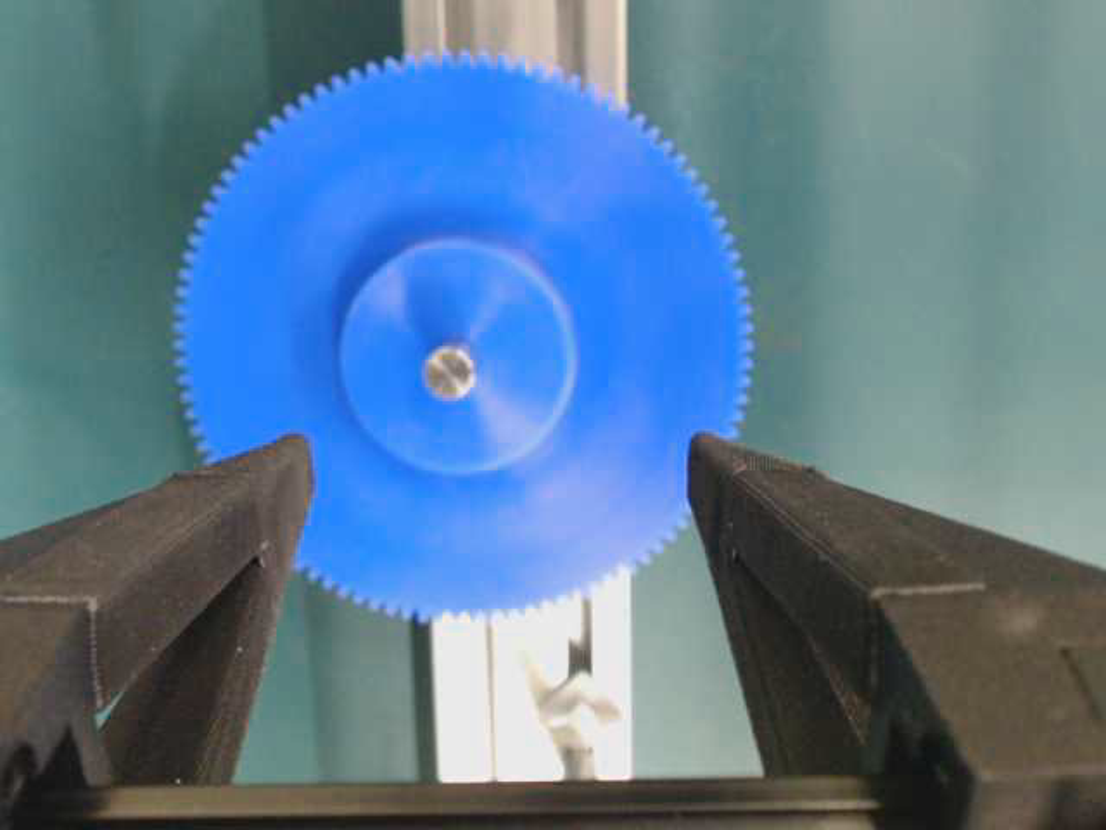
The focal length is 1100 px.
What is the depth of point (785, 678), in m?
0.13
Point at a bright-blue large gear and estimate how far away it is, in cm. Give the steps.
Position in the image: (477, 206)
Edge pixels: (179, 363), (745, 304)
Size in the image = sqrt((745 - 179)^2 + (363 - 304)^2) = 569 px
Physical size: about 15.0 cm
Distance = focal length * physical size / size in the image = 1100 * 15.0 / 569 = 29.0 cm
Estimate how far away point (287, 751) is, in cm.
36.7
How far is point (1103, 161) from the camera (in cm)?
32.4
